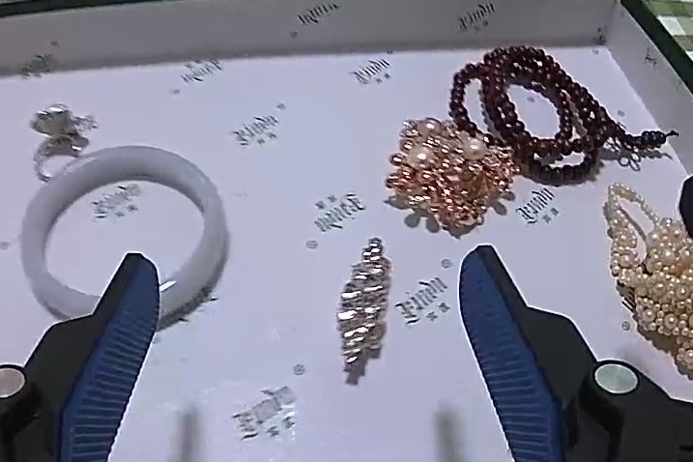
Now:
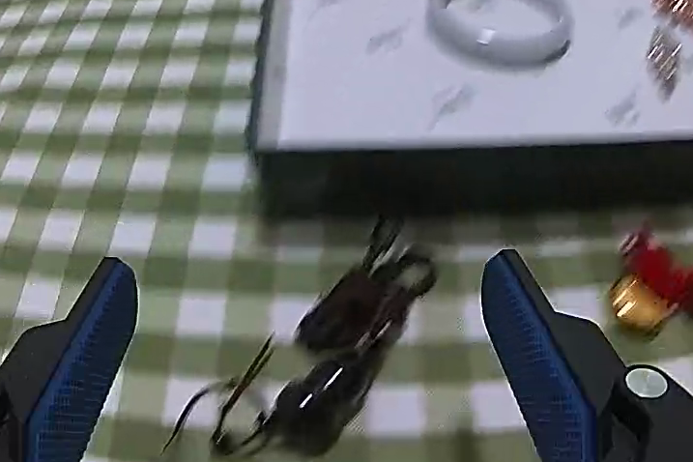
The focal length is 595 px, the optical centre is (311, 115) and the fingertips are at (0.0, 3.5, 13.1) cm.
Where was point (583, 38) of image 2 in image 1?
[238, 271]
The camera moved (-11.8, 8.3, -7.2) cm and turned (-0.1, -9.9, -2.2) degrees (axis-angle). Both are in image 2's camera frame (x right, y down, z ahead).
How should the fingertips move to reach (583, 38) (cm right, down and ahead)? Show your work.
Match in image 1: (238, 271)
Lens distortion: too large to triangulate
Depth ≈ 25.8 cm
Right of the camera ≈ 12.8 cm
Down from the camera ≈ -3.6 cm
Offset = (right, down, depth) - fingertips = (12.8, -3.6, 25.8) - (0.0, 3.5, 13.1) = (12.8, -7.1, 12.7) cm
Between the fingers? no
